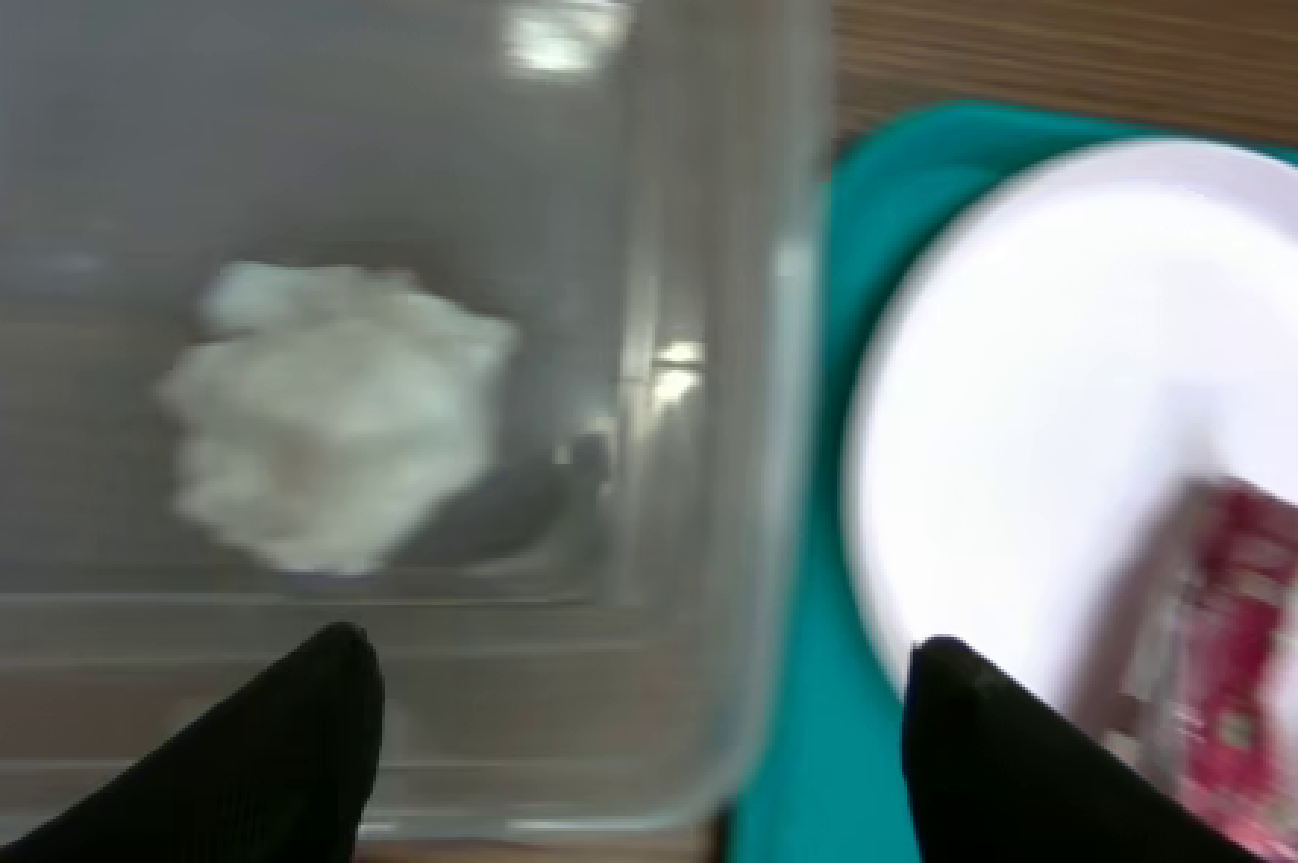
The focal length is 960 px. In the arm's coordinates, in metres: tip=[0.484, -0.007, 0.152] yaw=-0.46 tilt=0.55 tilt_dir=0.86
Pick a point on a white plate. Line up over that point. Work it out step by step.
White plate: pixel (1167, 321)
Spot straight below the gripper: (552, 511)
Gap right in the picture ≈ 0.174 m
Gap up in the picture ≈ 0.053 m
Picture right, in the arm's axes = (cos(yaw), sin(yaw)) = (cos(-0.46), sin(-0.46)) = (0.896, -0.444)
Picture up, in the arm's axes = (-sin(yaw), cos(yaw)) = (0.444, 0.896)
Move = gap right × picture right + gap up × picture up = 0.174 × (0.896, -0.444) + 0.053 × (0.444, 0.896) = (0.179, -0.030) m
Target = tip + move = (0.484, -0.007) + (0.179, -0.030) = (0.663, -0.037) m
Length of the move = √(0.179² + (-0.030)²) = 0.181 m
Lined up to begin with (within 0.02 m)? 0.181 ≥ 0.02, so no
